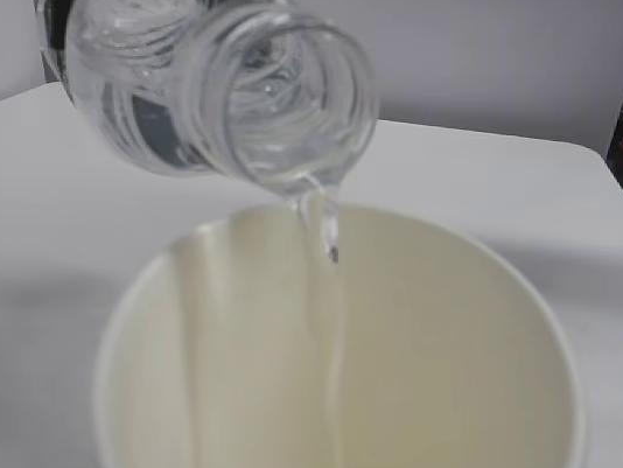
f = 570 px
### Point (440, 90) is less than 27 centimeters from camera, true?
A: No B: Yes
A

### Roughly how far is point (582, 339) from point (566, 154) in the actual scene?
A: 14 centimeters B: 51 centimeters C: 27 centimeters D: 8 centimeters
C

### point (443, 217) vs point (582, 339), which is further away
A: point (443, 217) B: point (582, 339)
A

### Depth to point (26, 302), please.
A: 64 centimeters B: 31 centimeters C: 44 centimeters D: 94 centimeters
B

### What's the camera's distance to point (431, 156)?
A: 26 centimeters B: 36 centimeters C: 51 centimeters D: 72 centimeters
C

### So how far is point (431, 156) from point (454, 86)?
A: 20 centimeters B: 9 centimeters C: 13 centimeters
C

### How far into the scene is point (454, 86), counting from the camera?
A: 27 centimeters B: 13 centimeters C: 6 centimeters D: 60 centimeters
D

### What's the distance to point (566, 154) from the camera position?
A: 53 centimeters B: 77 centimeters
A

